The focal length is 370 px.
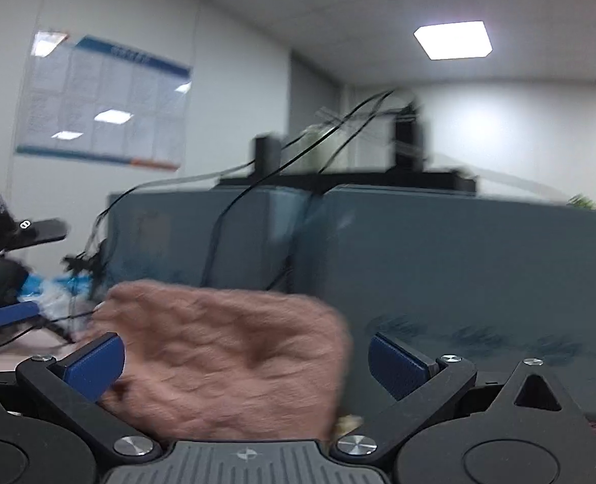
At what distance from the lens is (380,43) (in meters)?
3.183

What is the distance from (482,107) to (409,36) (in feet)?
3.917

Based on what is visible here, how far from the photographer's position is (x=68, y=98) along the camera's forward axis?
1.841 metres

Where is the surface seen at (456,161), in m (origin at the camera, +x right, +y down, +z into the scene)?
(1.708, -0.843, 3.727)

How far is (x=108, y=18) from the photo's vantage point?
1.929 metres

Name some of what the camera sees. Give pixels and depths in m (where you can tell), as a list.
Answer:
- poster (105, 110): 2.055 m
- pink fuzzy garment (227, 354)
- blue-grey desk partition (486, 273): 0.333 m

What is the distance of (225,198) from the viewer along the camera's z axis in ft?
1.657

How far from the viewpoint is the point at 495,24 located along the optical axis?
242.8 centimetres

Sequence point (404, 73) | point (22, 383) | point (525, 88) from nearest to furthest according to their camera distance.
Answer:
point (22, 383) < point (525, 88) < point (404, 73)

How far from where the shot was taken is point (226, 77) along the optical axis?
2.840 meters

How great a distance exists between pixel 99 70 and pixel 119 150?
554mm

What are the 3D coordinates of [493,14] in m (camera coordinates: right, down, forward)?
(1.596, -1.745, 2.288)

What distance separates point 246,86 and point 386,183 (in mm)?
2923

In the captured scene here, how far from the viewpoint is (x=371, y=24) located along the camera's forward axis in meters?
2.816

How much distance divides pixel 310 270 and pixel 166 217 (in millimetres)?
274

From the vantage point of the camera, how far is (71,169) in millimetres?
1934

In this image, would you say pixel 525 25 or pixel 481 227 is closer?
pixel 481 227

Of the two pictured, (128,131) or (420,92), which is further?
(420,92)
